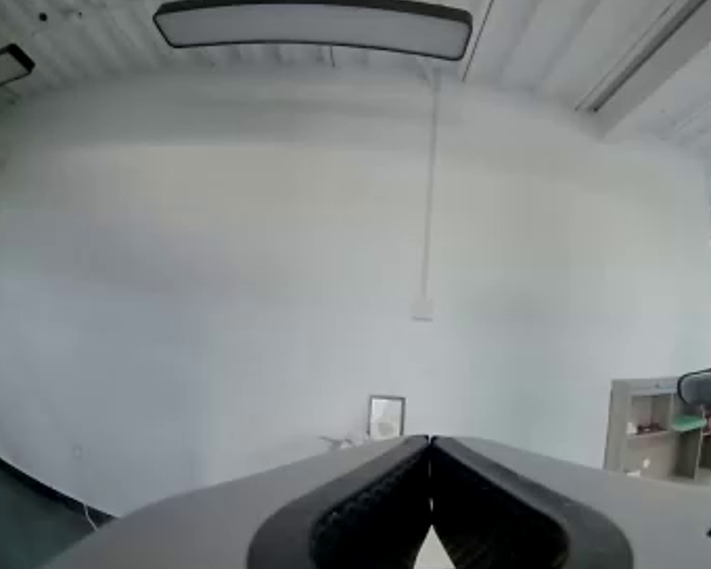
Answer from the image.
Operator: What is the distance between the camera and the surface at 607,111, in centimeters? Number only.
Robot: 132.3
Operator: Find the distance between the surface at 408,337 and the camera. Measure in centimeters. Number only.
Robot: 134.9
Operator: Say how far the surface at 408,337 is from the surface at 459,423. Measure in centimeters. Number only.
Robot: 44.8
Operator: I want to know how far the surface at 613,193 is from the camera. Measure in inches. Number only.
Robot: 53.4
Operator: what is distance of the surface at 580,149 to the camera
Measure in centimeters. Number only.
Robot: 141.1
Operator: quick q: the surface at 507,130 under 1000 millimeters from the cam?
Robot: no
